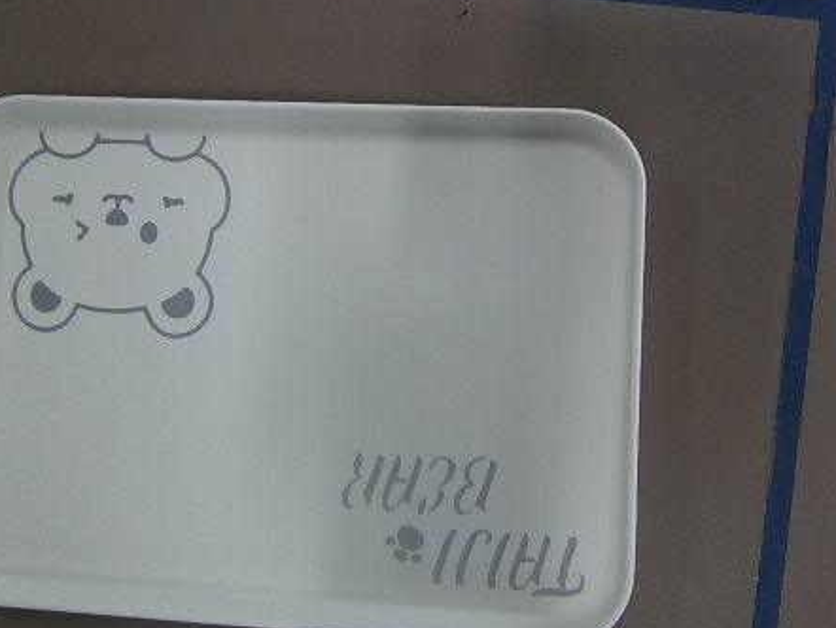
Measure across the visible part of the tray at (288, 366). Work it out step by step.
Physical size ≈ 22.6 cm
Edge pixels: (276, 626), (291, 103)
Apparent size = √((291 - 276)² + (626 - 103)²) = 523 px
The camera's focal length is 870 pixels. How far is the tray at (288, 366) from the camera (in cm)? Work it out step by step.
Distance = focal length × physical size / apparent size = 870 × 22.6 / 523 = 37.6 cm
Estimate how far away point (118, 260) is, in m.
0.393
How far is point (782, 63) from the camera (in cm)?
37.8
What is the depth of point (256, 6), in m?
0.398
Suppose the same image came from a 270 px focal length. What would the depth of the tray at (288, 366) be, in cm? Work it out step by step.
Distance = focal length × physical size / apparent size = 270 × 22.6 / 523 = 11.7 cm
